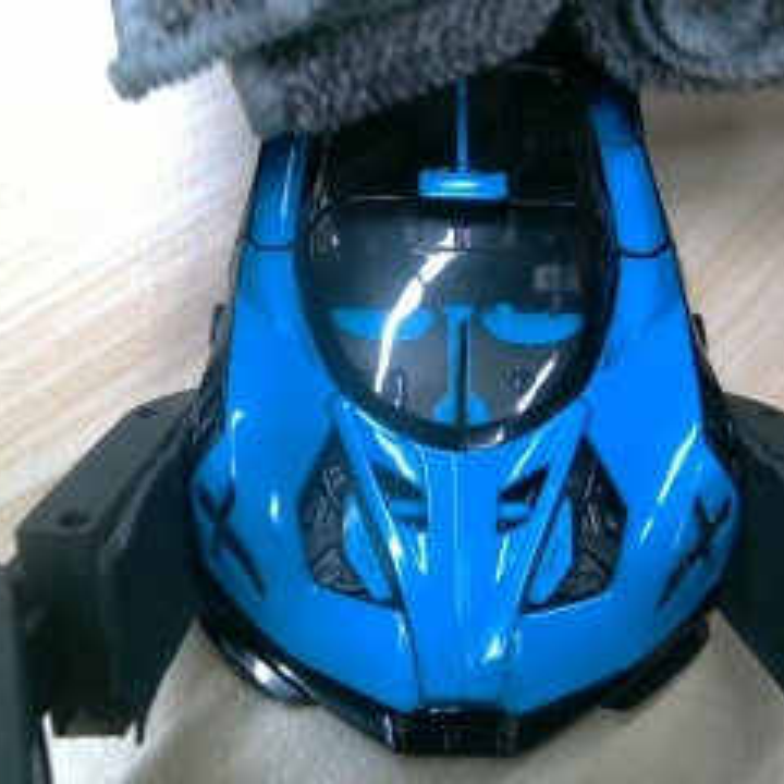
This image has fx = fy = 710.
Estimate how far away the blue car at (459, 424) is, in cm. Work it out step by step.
Real size ≈ 6.0 cm
Endpoints: (195, 502), (702, 353)
Apparent size = √((702 − 195)² + (502 − 353)²) = 528 px
Distance = focal length × real size ÷ apparent size = 710 × 6.0 ÷ 528 = 8.1 cm
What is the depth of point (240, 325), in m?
0.084
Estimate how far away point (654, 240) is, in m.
0.090
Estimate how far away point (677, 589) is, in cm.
7.2
